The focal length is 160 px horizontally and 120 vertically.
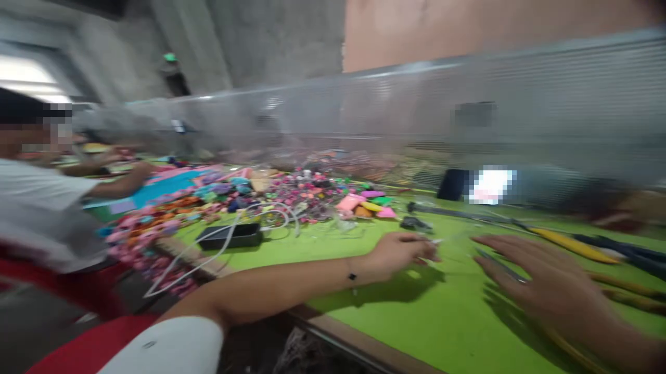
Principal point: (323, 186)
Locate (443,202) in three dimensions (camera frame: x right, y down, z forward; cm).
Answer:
(42.5, 7.4, 58.2)

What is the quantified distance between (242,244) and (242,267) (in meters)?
0.070

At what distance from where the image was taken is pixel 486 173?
598 mm

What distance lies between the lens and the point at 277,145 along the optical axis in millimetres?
1482

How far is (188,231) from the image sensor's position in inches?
18.23

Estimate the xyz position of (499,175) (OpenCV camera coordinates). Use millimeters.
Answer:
(611, -55, 569)

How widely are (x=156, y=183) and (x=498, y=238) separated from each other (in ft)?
4.214

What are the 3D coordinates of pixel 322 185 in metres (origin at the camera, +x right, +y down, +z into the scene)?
(-0.005, -0.010, 0.580)

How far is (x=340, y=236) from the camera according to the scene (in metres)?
0.416

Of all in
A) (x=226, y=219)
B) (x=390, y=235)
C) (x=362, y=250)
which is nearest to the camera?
(x=390, y=235)

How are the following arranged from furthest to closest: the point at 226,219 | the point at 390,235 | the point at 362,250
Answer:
the point at 226,219
the point at 362,250
the point at 390,235

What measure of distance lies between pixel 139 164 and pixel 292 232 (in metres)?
0.908

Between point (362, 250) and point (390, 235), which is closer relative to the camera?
point (390, 235)

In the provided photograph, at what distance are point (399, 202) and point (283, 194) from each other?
398 millimetres

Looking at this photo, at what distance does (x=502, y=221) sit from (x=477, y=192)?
7.22 inches

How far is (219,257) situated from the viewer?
36.4 cm

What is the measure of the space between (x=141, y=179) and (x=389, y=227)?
1.091 m

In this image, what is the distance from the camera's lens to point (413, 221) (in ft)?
1.465

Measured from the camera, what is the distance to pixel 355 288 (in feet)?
0.825

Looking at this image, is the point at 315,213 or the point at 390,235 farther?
the point at 315,213

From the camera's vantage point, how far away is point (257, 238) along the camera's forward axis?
395 millimetres

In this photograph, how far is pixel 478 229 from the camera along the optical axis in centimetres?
43.7
